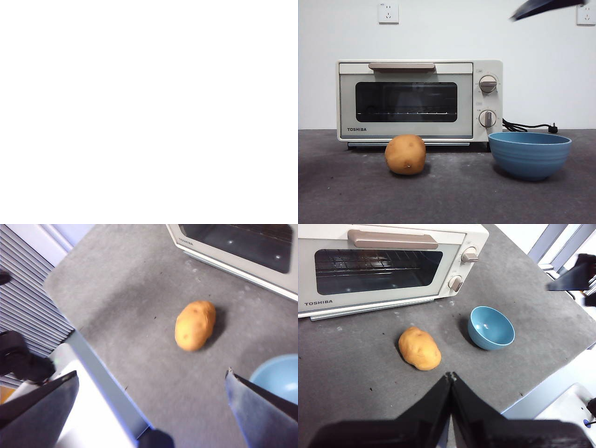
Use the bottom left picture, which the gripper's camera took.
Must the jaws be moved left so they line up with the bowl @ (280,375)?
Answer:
no
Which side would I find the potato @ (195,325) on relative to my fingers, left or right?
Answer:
right
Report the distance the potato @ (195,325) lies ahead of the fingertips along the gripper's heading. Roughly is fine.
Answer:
218mm
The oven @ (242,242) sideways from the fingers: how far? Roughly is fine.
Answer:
right 137mm
